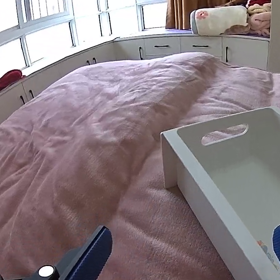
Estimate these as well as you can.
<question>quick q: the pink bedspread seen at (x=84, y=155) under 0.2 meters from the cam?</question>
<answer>Nope</answer>
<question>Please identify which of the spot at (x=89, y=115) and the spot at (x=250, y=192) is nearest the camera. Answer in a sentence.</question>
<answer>Of the spot at (x=250, y=192) and the spot at (x=89, y=115), the one nearer the lens is the spot at (x=250, y=192).</answer>
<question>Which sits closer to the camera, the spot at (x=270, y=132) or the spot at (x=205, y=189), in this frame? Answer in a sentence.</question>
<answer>Depth-wise, of the spot at (x=270, y=132) and the spot at (x=205, y=189), the nearer is the spot at (x=205, y=189).</answer>
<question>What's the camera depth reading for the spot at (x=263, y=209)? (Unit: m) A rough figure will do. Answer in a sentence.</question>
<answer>From the lens, the spot at (x=263, y=209) is about 0.25 meters away.</answer>
